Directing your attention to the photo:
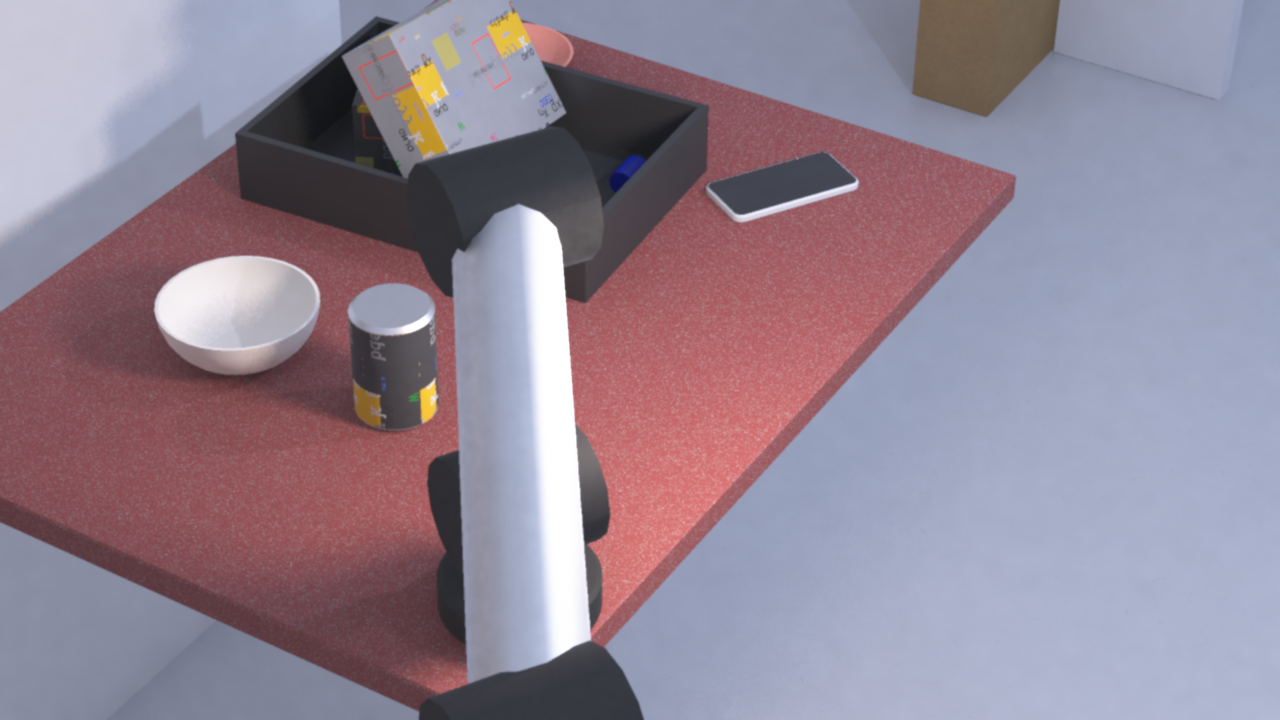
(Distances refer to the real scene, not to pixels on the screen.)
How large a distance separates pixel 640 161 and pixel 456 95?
202 millimetres

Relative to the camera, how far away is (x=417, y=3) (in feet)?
14.68

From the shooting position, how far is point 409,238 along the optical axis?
2.50 meters

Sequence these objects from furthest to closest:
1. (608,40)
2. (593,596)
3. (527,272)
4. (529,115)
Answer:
(608,40) > (529,115) > (593,596) > (527,272)

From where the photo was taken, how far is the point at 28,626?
9.476ft

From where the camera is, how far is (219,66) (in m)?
2.86

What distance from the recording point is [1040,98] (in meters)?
4.25

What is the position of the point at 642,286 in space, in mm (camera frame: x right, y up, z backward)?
(2, 69, -2468)

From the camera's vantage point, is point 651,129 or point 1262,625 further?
point 1262,625

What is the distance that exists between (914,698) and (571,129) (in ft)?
2.87

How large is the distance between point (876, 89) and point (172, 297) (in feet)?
6.85

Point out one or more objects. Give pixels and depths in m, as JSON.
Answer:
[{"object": "can", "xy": [394, 357], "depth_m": 2.235}, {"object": "box", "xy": [453, 80], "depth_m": 2.508}]

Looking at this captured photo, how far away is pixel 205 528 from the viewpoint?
217.9 cm

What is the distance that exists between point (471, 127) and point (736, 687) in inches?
36.20

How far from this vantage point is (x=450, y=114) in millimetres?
2489

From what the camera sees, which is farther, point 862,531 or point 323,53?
point 862,531

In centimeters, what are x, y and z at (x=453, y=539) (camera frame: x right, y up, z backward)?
(-14.4, -13.8, -203.8)

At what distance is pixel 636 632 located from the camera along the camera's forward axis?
321.6cm
